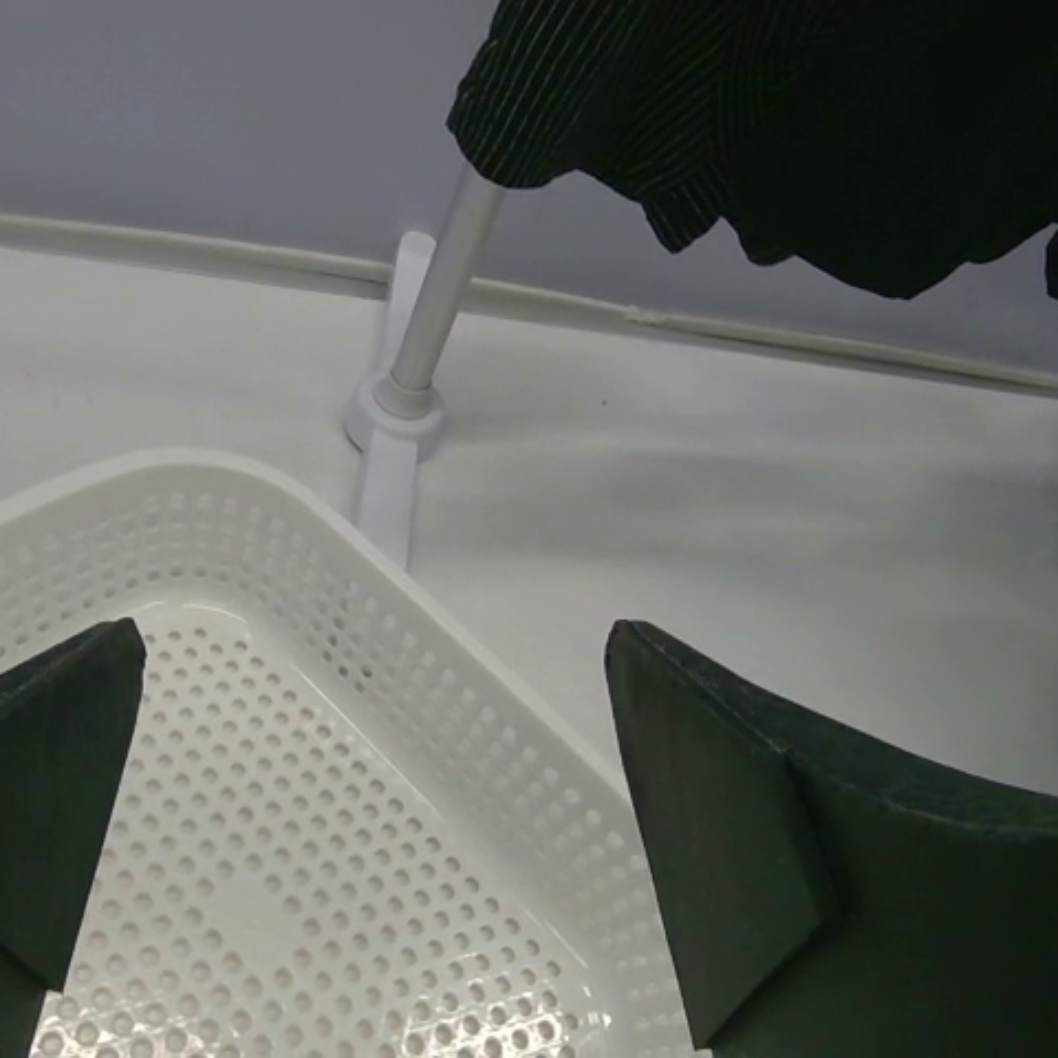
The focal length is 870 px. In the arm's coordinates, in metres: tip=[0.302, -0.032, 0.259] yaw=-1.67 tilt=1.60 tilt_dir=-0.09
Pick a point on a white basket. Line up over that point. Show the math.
White basket: at (369, 854)
Where the gripper would land: (250, 988)
Offset right in the picture: about 0.046 m
Offset up in the picture: about 0.056 m
Picture right, in the arm's axes = (cos(yaw), sin(yaw)) = (cos(-1.67), sin(-1.67)) = (-0.099, -0.995)
Picture up, in the arm's axes = (-sin(yaw), cos(yaw)) = (0.995, -0.099)
Move = offset right * picture right + offset up * picture up = 0.046 * (-0.099, -0.995) + 0.056 * (0.995, -0.099) = (0.051, -0.051) m
Goal = tip + move = (0.302, -0.032) + (0.051, -0.051) = (0.353, -0.083) m
Distance to move = sqrt(0.051^2 + (-0.051)^2) = 0.072 m
Already lined up (within 0.02 m)? 0.072 >= 0.02, so no
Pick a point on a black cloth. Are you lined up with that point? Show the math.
Black cloth: at (889, 142)
Where the gripper would land: (250, 988)
Offset right in the picture: about 0.169 m
Offset up in the picture: about 0.209 m
Picture right, in the arm's axes = (cos(yaw), sin(yaw)) = (cos(-1.67), sin(-1.67)) = (-0.099, -0.995)
Picture up, in the arm's axes = (-sin(yaw), cos(yaw)) = (0.995, -0.099)
Move = offset right * picture right + offset up * picture up = 0.169 * (-0.099, -0.995) + 0.209 * (0.995, -0.099) = (0.191, -0.189) m
Goal = tip + move = (0.302, -0.032) + (0.191, -0.189) = (0.493, -0.221) m
Distance to move = sqrt(0.191^2 + (-0.189)^2) = 0.269 m
Lined up (within 0.02 m)? 0.269 >= 0.02, so no
